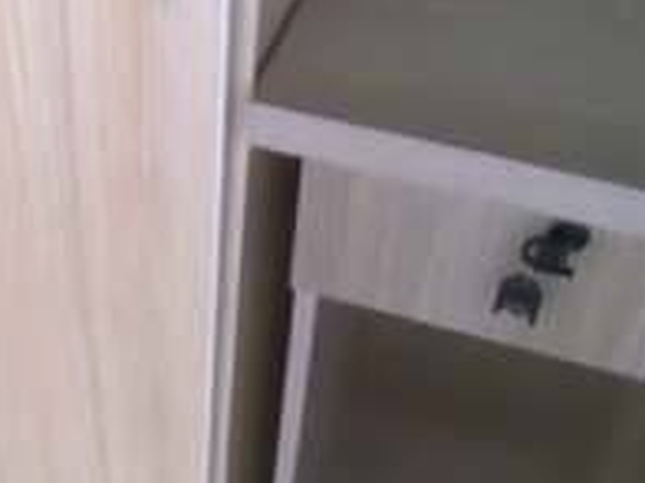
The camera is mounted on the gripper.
- larger camera distance the spot at (159, 8) or the spot at (64, 241): the spot at (64, 241)
- distant one of the spot at (399, 326), the spot at (192, 57): the spot at (399, 326)
- the spot at (416, 478) or the spot at (633, 310) farther away: the spot at (416, 478)
- the spot at (24, 294) z-depth: 68.7 cm
- d(the spot at (633, 310), the spot at (159, 8)): 29.0 cm
- dist the spot at (399, 326) to the spot at (24, 294): 53.1 cm
